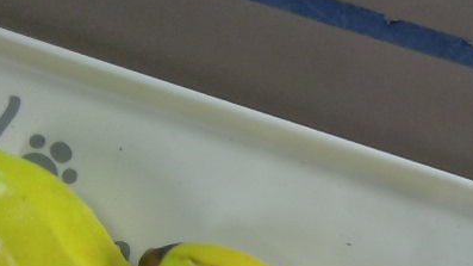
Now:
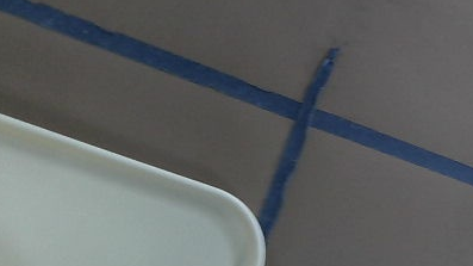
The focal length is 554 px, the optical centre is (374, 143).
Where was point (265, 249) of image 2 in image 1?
out of view
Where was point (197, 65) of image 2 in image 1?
out of view
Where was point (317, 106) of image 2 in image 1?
out of view
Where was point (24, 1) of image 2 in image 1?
[463, 44]
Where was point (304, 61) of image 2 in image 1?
out of view
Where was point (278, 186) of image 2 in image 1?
out of view
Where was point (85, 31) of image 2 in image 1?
out of view
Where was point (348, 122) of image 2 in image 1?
out of view
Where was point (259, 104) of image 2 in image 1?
out of view
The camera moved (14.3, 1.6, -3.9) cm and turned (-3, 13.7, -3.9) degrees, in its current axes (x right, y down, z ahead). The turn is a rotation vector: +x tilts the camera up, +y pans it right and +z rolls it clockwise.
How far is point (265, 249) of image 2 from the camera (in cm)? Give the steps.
In image 1: out of view, so can't triangulate
Estimated depth ≈ 27.1 cm
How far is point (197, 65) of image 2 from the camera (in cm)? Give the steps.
In image 1: out of view, so can't triangulate
Estimated depth ≈ 27.1 cm
